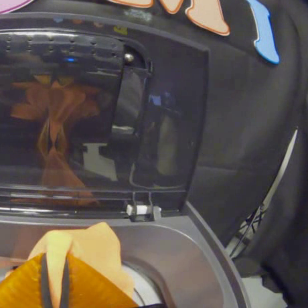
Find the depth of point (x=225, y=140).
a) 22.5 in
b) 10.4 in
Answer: a)
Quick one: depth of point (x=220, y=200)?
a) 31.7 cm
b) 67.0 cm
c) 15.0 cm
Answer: b)
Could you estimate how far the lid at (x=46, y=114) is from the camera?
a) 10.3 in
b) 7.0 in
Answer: b)
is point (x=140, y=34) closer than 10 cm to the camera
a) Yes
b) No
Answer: b)
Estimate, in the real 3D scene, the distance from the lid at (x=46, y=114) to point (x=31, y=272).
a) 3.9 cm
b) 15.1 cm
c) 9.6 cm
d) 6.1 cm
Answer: b)
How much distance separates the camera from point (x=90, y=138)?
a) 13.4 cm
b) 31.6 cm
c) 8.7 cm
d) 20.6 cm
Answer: d)
